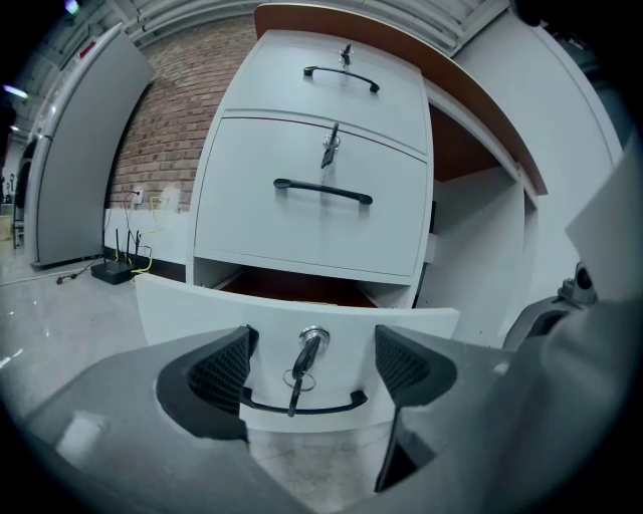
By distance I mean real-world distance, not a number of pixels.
spatial distance the spot at pixel 243,196 to the spot at pixel 328,162 ... 102 mm
camera depth of the spot at pixel 243,217 ... 164 mm
range to the spot at pixel 389,251 ... 191 mm
camera depth of the spot at pixel 189,302 ... 80 mm
the spot at pixel 446,324 ↔ the spot at pixel 243,217 distance ... 230 mm
camera depth of the spot at pixel 199,317 ... 82 mm
depth reading for the spot at pixel 328,162 ... 144 mm
